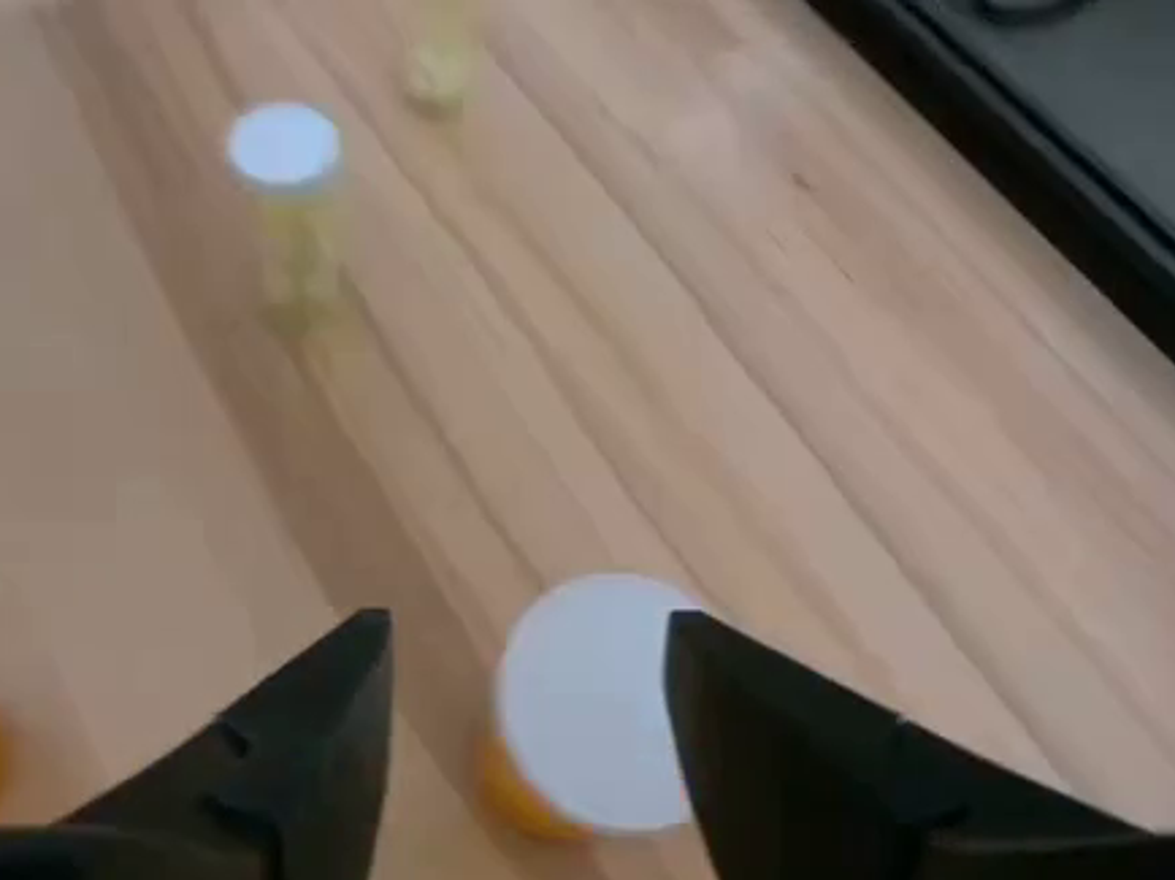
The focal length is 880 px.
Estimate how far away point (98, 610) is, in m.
0.22
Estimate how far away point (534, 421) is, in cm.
25.5
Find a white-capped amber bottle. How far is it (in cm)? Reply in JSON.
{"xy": [285, 139], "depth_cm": 21.1}
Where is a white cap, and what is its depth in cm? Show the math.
Location: (580, 694)
Edge pixels: (590, 826), (597, 575)
Apparent span = √((597 − 590)² + (826 − 575)²) = 251 px
True span ≈ 4.4 cm
Depth = focal length × true span ÷ apparent span = 880 × 4.4 ÷ 251 = 15.4 cm
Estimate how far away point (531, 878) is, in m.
0.20
